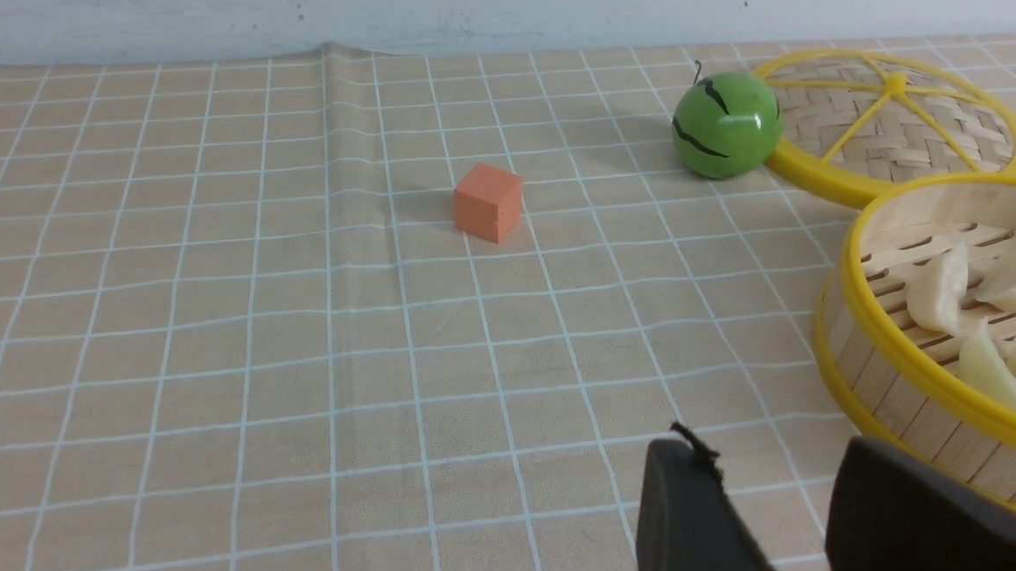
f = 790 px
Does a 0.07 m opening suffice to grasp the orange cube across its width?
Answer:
Yes
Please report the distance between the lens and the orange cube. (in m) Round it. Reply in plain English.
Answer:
0.52 m or so.
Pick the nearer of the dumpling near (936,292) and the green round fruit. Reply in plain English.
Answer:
That's the dumpling.
